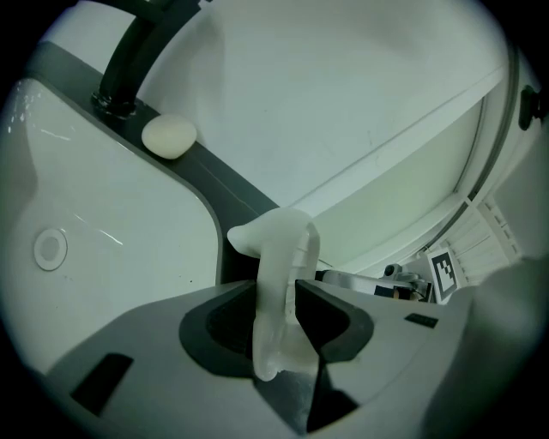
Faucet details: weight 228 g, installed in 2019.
Which one is closer up, pixel (246, 137) or pixel (323, 225)? -> pixel (246, 137)
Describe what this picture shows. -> A gripper holds a curved white object beside a white sink with a black faucet, and a rounded white object sits on the dark ledge near the faucet.
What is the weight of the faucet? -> 228 g
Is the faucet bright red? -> No, it's black.
Please compare the soap near (168, 135) and pixel (390, 225) and say which is nearer to the camera. -> the soap near (168, 135)
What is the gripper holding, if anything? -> It is holding a curved, white, plastic-looking object between its dark fingertips.
